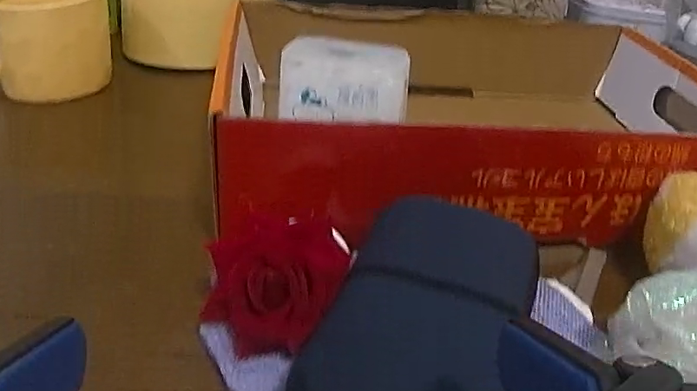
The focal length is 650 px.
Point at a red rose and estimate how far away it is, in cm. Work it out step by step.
Pixel: (273, 277)
Edge pixels: (267, 353), (284, 216)
Span in the image = sqrt((284 - 267)^2 + (353 - 216)^2) = 138 px
True span ≈ 5.2 cm
Distance from the camera = focal length * true span / span in the image = 650 * 5.2 / 138 = 24.5 cm
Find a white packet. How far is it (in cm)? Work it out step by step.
Pixel: (343, 82)
Edge pixels: (279, 76), (408, 87)
Span in the image = sqrt((408 - 279)^2 + (87 - 76)^2) = 129 px
True span ≈ 6.4 cm
Distance from the camera = focal length * true span / span in the image = 650 * 6.4 / 129 = 32.2 cm
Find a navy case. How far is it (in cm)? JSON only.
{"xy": [415, 351], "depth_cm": 19.5}
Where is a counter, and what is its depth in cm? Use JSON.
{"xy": [20, 225], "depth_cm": 32.0}
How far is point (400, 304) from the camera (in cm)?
21.3
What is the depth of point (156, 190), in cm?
35.9
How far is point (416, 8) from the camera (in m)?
0.644
